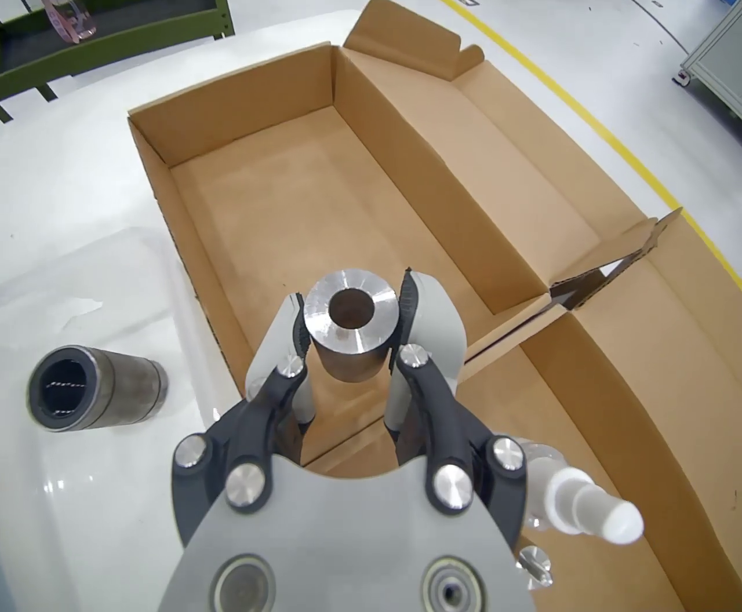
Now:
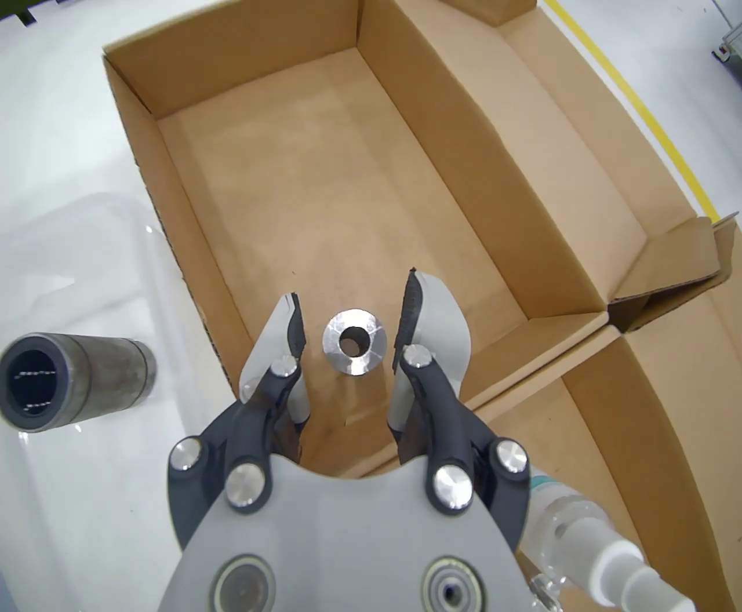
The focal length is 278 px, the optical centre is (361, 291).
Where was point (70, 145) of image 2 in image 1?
[93, 193]
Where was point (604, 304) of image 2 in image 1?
[547, 288]
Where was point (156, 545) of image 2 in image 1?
[158, 549]
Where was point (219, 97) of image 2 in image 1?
[221, 150]
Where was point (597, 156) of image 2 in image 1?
[547, 176]
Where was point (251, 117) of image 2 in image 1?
[248, 165]
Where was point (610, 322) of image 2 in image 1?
[555, 301]
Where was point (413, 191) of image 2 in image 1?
[386, 215]
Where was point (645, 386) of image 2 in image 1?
[599, 359]
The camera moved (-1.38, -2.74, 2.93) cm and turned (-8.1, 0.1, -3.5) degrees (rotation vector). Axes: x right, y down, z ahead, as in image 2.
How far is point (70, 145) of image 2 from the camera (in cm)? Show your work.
Same point in image 1: (93, 193)
Lens distortion: too large to triangulate
Depth ≈ 22.9 cm
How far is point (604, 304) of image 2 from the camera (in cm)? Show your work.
Same point in image 1: (547, 288)
Lens distortion: too large to triangulate
Depth ≈ 15.3 cm
